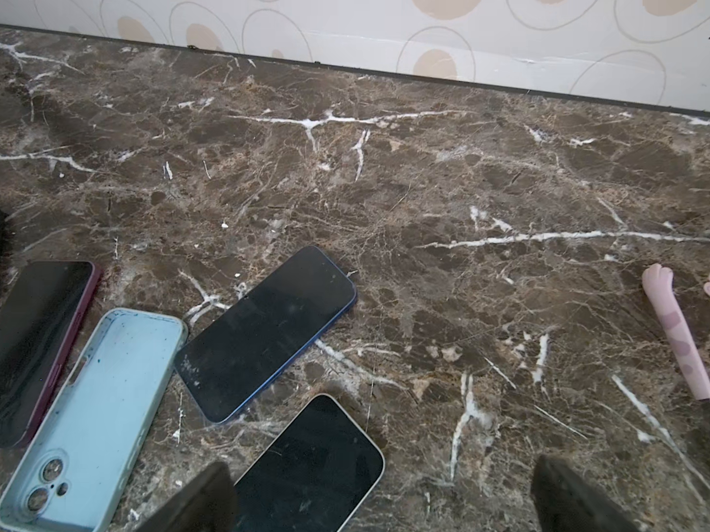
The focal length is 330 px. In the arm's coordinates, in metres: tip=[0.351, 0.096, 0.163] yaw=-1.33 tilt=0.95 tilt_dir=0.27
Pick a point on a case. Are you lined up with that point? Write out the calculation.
Case: at (59, 502)
Where the gripper would land if lowered straight down: (391, 473)
Error right in the picture ≈ -0.232 m
Error up in the picture ≈ -0.015 m
Picture right, in the arm's axes = (cos(yaw), sin(yaw)) = (cos(-1.33), sin(-1.33)) = (0.238, -0.971)
Picture up, in the arm's axes = (-sin(yaw), cos(yaw)) = (0.971, 0.238)
Move = error right × picture right + error up × picture up = -0.232 × (0.238, -0.971) + (-0.015) × (0.971, 0.238) = (-0.070, 0.222) m
Goal = tip + move = (0.351, 0.096) + (-0.070, 0.222) = (0.281, 0.318) m
Length of the move = √((-0.070)² + 0.222²) = 0.233 m
Lined up (within 0.02 m)? 0.233 ≥ 0.02, so no
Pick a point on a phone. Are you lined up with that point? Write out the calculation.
Phone: at (240, 351)
Where the gripper would land if lowered straight down: (391, 473)
Error right in the picture ≈ -0.119 m
Error up in the picture ≈ 0.082 m
Picture right, in the arm's axes = (cos(yaw), sin(yaw)) = (cos(-1.33), sin(-1.33)) = (0.238, -0.971)
Picture up, in the arm's axes = (-sin(yaw), cos(yaw)) = (0.971, 0.238)
Move = error right × picture right + error up × picture up = -0.119 × (0.238, -0.971) + 0.082 × (0.971, 0.238) = (0.051, 0.135) m
Goal = tip + move = (0.351, 0.096) + (0.051, 0.135) = (0.402, 0.231) m
Length of the move = √(0.051² + 0.135²) = 0.144 m
Lined up (within 0.02 m)? 0.144 ≥ 0.02, so no
